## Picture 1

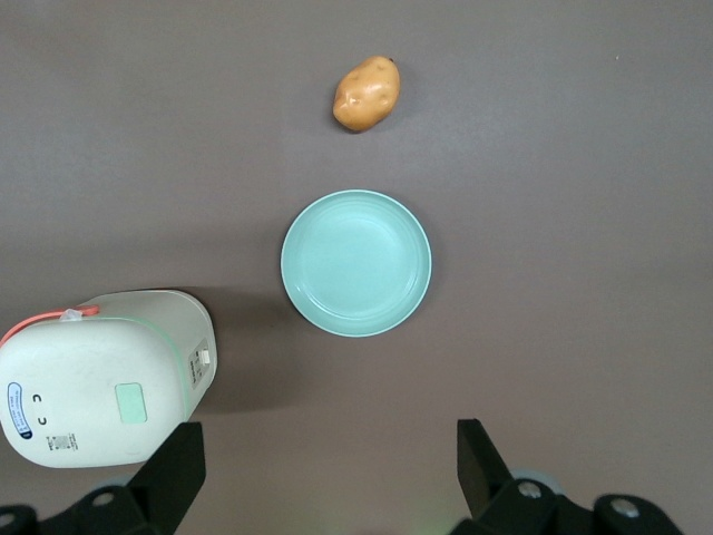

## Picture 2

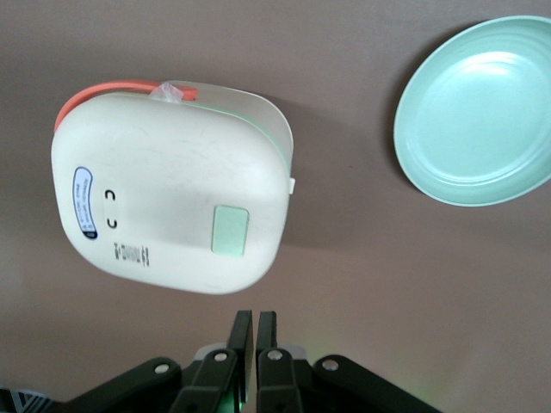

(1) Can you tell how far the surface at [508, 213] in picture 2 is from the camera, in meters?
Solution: 0.421
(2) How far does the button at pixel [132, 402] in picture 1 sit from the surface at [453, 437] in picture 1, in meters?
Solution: 0.449
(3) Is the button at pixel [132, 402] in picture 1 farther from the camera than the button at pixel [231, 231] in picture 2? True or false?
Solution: true
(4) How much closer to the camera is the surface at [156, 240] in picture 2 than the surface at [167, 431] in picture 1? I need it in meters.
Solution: 0.190
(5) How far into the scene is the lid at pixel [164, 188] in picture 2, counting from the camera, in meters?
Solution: 0.243
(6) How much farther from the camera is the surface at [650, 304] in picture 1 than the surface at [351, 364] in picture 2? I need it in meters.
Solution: 0.512
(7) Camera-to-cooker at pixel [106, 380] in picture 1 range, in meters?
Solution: 0.429
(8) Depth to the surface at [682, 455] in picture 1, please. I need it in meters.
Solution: 0.664
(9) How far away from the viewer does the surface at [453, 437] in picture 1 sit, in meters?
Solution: 0.651
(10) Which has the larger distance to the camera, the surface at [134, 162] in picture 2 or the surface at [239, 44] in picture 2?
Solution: surface at [239, 44] in picture 2
